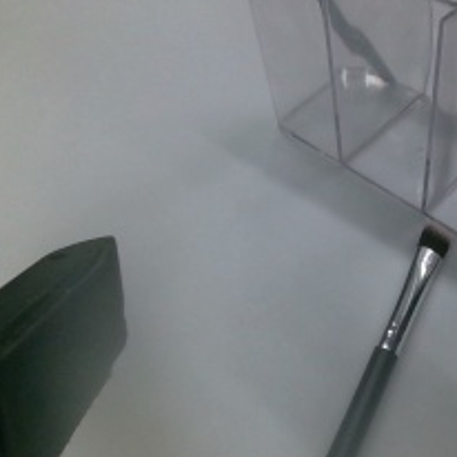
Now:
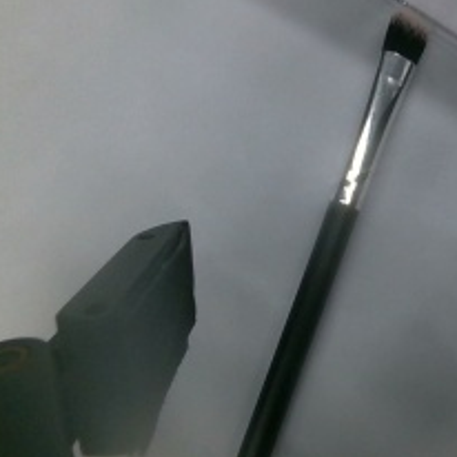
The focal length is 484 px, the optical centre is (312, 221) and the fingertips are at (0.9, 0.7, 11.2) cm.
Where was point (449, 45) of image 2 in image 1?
out of view
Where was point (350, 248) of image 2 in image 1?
[389, 388]
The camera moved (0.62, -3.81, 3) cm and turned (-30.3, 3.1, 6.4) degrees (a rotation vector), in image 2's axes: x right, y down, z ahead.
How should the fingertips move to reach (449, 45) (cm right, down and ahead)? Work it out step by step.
Match in image 1: out of view, so can't triangulate
Depth by eye ≈ 12.1 cm
Right of the camera = (x - centre x) · depth / focal length = (449 - 312) · 12.1 / 484 = 3.4 cm
Down from the camera = (y - centre y) · depth / focal length = (45 - 221) · 12.1 / 484 = -4.4 cm
Offset = (right, down, depth) - fingertips = (3.4, -4.4, 12.1) - (0.9, 0.7, 11.2) = (2.5, -5.1, 0.9) cm
Between the fingers? no
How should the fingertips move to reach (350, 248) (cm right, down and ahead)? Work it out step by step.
Match in image 1: (389, 388)
Lens distortion: small
With the camera's turn undone = (389, 388) rotated by (30.3, -3.1, -6.4) degrees = (363, 117)
Parallax in y = 117 - 248 = -131 px
Pixels from centre = 117 - 221 = -104 px
Depth = (focal length · move down - pixels from centre · move ahead) / parallax = (484 · (-3.81) - (-104) · 3) / (-131) = (-1844.04 - (-312)) / (-131) = -1532.04 / (-131) = 11.7 cm
Right of the camera = (x - centre x) · depth / focal length = (350 - 312) · 11.7 / 484 = 0.9 cm
Down from the camera = (y - centre y) · depth / focal length = (248 - 221) · 11.7 / 484 = 0.7 cm
Offset = (right, down, depth) - fingertips = (0.9, 0.7, 11.7) - (0.9, 0.7, 11.2) = (0.0, 0.0, 0.5) cm
Between the fingers? yes
